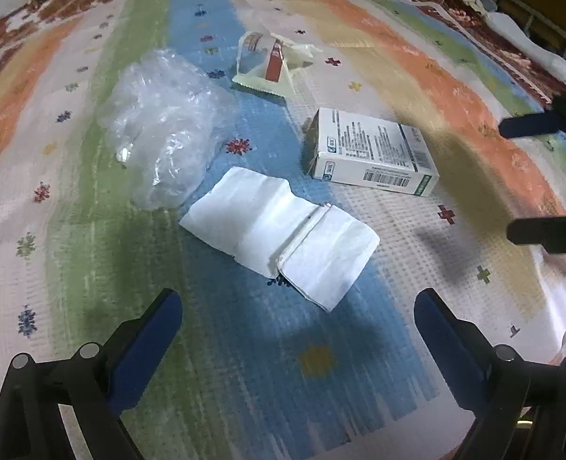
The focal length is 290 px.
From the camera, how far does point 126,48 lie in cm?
31.5

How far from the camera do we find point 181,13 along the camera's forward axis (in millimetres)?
385

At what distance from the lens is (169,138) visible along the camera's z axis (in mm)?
160

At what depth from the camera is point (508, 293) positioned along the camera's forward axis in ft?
0.568

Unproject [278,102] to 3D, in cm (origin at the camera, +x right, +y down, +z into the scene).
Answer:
(-0.5, -12.5, 26.3)

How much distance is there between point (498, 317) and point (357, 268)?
121mm

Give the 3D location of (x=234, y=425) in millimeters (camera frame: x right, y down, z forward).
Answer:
(-27, 104, 126)

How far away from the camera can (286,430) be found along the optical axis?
127 mm

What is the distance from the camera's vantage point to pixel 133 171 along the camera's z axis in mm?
164

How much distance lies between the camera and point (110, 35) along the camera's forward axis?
0.339 metres

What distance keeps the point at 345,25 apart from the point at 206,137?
406mm

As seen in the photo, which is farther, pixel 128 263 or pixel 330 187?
pixel 330 187

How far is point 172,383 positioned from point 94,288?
78mm

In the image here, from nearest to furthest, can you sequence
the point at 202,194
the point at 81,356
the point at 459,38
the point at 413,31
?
the point at 81,356, the point at 202,194, the point at 413,31, the point at 459,38

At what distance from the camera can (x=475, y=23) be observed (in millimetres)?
651

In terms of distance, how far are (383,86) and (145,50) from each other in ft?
1.068

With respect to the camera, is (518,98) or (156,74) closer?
(156,74)

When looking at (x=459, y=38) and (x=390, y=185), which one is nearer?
(x=390, y=185)

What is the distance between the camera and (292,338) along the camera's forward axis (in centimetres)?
15.5

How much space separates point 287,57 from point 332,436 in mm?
318

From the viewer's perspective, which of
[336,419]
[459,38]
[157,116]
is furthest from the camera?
[459,38]

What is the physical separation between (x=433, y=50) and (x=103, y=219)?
58.5 cm

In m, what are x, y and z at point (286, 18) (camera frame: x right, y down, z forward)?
(0.002, -0.355, 0.391)
